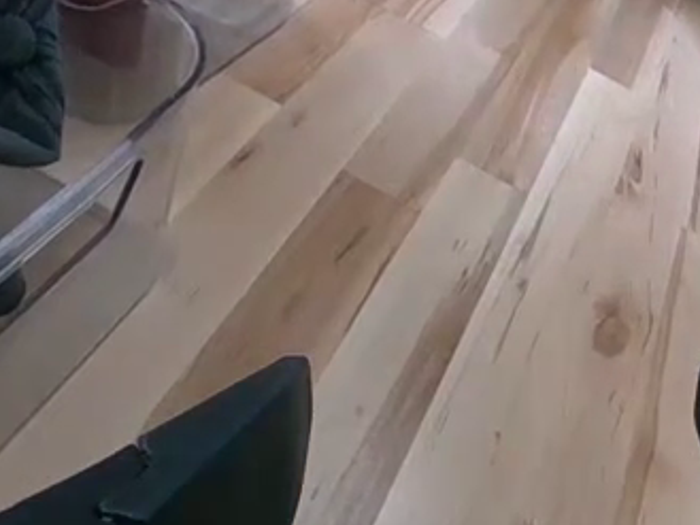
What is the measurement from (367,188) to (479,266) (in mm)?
67

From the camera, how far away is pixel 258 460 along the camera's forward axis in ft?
0.28

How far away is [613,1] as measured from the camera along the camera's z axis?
1.682 ft

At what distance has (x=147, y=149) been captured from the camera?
1.068 ft

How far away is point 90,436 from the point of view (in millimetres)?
248

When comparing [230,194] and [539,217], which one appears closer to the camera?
[230,194]

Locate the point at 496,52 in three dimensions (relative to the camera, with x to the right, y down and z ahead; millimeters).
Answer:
(94, -135, 434)

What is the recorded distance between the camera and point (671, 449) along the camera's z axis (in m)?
0.29

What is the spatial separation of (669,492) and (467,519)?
0.10 meters

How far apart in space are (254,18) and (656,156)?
252mm

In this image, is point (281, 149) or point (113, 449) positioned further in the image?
point (281, 149)

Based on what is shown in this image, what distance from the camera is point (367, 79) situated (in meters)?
0.39

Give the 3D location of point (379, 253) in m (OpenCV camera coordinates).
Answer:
(0.015, -0.004, 0.319)

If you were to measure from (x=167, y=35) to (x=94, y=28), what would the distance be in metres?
0.04

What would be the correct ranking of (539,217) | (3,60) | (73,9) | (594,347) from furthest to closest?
(539,217)
(594,347)
(73,9)
(3,60)

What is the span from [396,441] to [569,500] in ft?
0.25

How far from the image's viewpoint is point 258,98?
36.0 centimetres

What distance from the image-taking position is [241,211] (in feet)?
1.04

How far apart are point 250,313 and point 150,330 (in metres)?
0.04

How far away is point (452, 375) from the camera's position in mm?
290

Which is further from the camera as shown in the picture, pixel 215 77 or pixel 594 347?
pixel 215 77

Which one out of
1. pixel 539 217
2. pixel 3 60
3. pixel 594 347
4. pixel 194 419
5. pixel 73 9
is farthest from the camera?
pixel 539 217

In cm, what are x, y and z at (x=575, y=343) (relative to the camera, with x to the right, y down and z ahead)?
(10.7, 3.8, 31.4)
